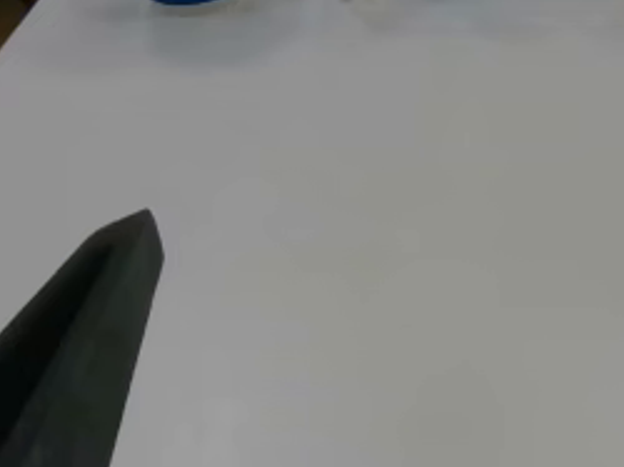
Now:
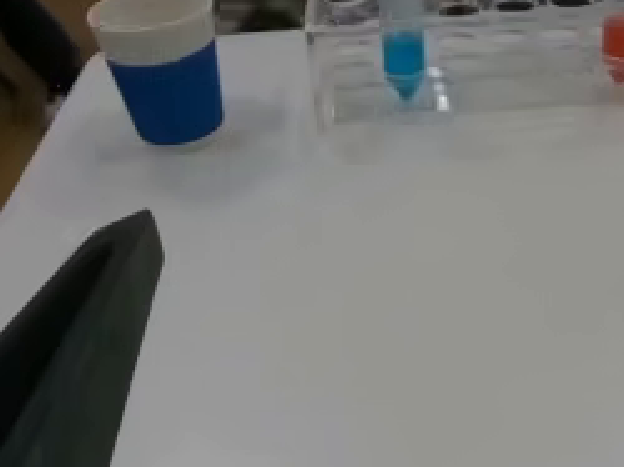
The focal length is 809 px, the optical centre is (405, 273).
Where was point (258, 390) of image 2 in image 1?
[260, 249]
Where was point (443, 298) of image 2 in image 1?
[470, 169]
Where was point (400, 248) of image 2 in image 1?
[425, 118]
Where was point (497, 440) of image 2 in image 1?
[525, 315]
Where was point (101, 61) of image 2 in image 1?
out of view
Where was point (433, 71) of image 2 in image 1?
out of view
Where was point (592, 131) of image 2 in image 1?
out of view
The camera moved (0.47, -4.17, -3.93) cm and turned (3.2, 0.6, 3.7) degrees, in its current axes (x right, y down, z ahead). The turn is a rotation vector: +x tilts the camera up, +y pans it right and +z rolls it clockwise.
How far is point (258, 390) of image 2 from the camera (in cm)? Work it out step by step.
Match in image 1: (260, 249)
Lens distortion: small
Corrected for the turn = (260, 249) rotated by (-3.2, -0.6, -3.7) degrees = (251, 304)
Parallax in y = 304 - 390 = -86 px
Pixels from centre = 304 - 273 = 31 px
Depth = (focal length * move down - pixels from centre * move ahead) / parallax = (809 * (-4.17) - 31 * (-3.93)) / (-86) = (-3373.53 - (-121.83)) / (-86) = -3251.7 / (-86) = 37.8 cm
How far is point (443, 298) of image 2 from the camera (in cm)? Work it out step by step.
Match in image 1: (470, 169)
Lens distortion: small
Corrected for the turn = (470, 169) rotated by (-3.2, -0.6, -3.7) degrees = (456, 211)
Parallax in y = 211 - 298 = -87 px
Pixels from centre = 211 - 273 = -62 px
Depth = (focal length * move down - pixels from centre * move ahead) / parallax = (809 * (-4.17) - (-62) * (-3.93)) / (-87) = (-3373.53 - 243.66) / (-87) = -3617.19 / (-87) = 41.6 cm
